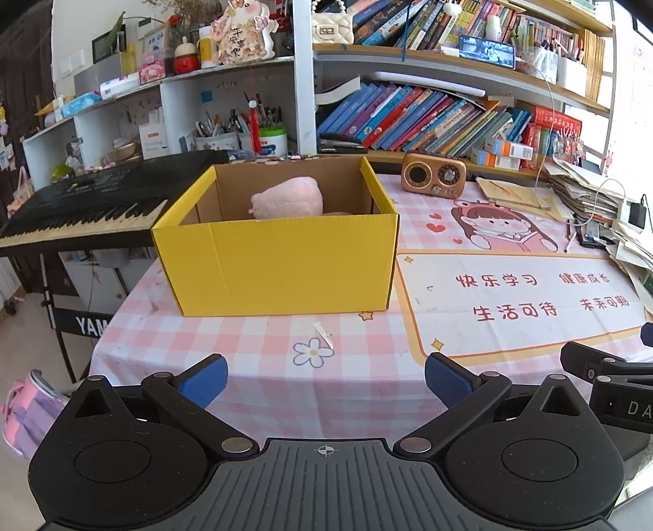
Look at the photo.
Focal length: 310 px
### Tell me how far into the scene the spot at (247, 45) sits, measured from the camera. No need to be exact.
522 millimetres from the camera.

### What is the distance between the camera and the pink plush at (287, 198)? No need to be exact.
Its depth is about 384 millimetres.

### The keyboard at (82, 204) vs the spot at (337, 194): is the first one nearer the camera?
No

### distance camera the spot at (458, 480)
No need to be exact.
Estimated at 46 millimetres.

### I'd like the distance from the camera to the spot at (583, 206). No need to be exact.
542 millimetres.

